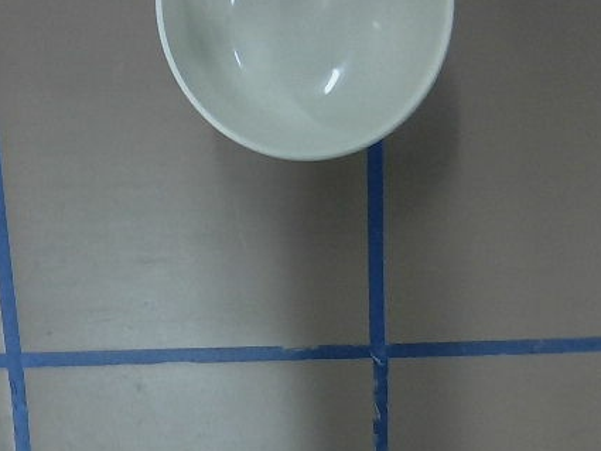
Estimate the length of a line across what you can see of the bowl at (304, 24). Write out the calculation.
Actual span ≈ 14.8 cm
Edges: (160, 37), (448, 37)
Apparent span = 448 - 160 = 288 px
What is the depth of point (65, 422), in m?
0.44
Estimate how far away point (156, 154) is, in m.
0.41
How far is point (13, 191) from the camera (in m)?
0.41
